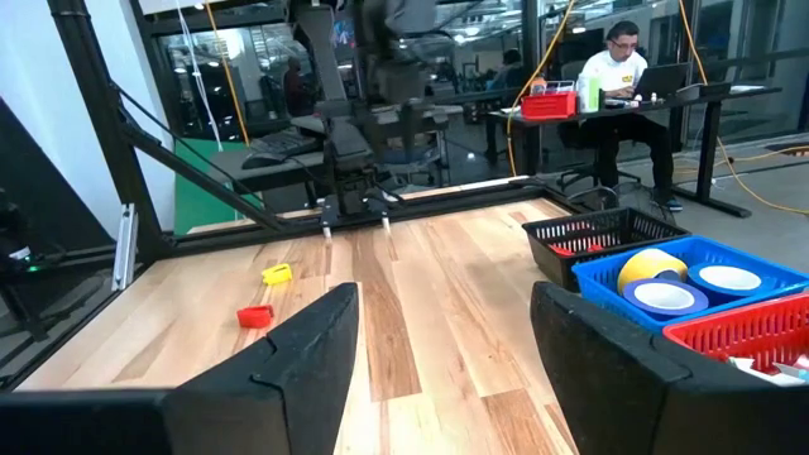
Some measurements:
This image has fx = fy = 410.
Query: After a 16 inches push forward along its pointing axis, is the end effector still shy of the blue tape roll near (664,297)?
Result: no
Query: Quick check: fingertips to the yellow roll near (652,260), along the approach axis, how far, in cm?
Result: 25.3 centimetres from the fingertips.
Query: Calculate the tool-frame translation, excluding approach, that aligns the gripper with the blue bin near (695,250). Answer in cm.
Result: Aligning the claw with the blue bin near (695,250) in the end effector's frame takes 28.1 centimetres to the right and 11.1 centimetres down.
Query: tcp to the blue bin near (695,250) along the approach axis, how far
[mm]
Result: Approximately 288 millimetres.
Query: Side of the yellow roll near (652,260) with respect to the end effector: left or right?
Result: Pretty sure it's right.
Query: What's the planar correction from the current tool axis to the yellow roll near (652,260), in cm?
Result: To center the yellow roll near (652,260) on the tool axis, the gripper moves 21.6 centimetres to the right and 10.6 centimetres down.
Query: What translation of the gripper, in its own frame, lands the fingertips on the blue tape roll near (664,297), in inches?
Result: Move the gripper 7.9 inches to the right, 4.6 inches down and 8.0 inches forward.
